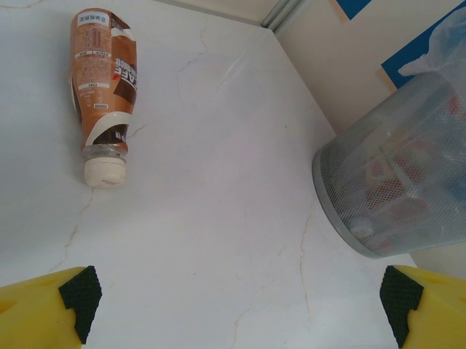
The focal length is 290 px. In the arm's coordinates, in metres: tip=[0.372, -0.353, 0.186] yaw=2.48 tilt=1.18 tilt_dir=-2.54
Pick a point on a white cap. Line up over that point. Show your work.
White cap: pixel (104, 172)
Spot straight below the gripper: (102, 334)
Offset right in the picture ~ -0.035 m
Offset up in the picture ~ 0.110 m
Picture right, in the arm's axes = (cos(yaw), sin(yaw)) = (cos(2.48), sin(2.48)) = (-0.789, 0.614)
Picture up, in the arm's axes = (-sin(yaw), cos(yaw)) = (-0.614, -0.789)
Move = offset right * picture right + offset up * picture up = -0.035 * (-0.789, 0.614) + 0.110 * (-0.614, -0.789) = (-0.040, -0.108) m
Goal = tip + move = (0.372, -0.353) + (-0.040, -0.108) = (0.332, -0.461) m
Distance to move = sqrt((-0.040)**2 + (-0.108)**2) = 0.115 m
Lined up before moving (within 0.02 m)? 0.115 >= 0.02, so no
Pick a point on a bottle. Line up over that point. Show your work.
Bottle: pixel (104, 70)
Spot straight below the gripper: (102, 334)
Offset right in the picture ~ -0.063 m
Offset up in the picture ~ 0.189 m
Picture right, in the arm's axes = (cos(yaw), sin(yaw)) = (cos(2.48), sin(2.48)) = (-0.789, 0.614)
Picture up, in the arm's axes = (-sin(yaw), cos(yaw)) = (-0.614, -0.789)
Move = offset right * picture right + offset up * picture up = -0.063 * (-0.789, 0.614) + 0.189 * (-0.614, -0.789) = (-0.066, -0.188) m
Goal = tip + move = (0.372, -0.353) + (-0.066, -0.188) = (0.306, -0.541) m
Distance to move = sqrt((-0.066)**2 + (-0.188)**2) = 0.199 m
Lined up before moving (within 0.02 m)? 0.199 >= 0.02, so no
